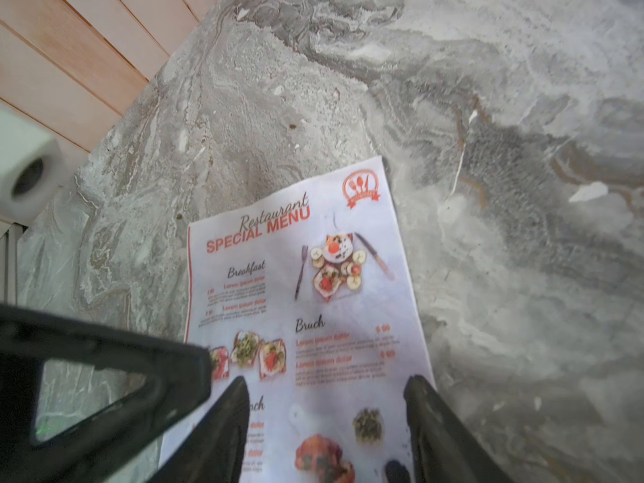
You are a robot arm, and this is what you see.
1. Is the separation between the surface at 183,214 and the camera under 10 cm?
no
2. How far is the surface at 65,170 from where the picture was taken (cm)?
41.0 cm
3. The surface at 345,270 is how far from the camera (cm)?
14.0 cm
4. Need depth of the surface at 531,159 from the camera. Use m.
0.119 m
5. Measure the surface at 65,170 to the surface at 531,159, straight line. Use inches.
22.1 in
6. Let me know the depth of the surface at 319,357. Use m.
0.129 m
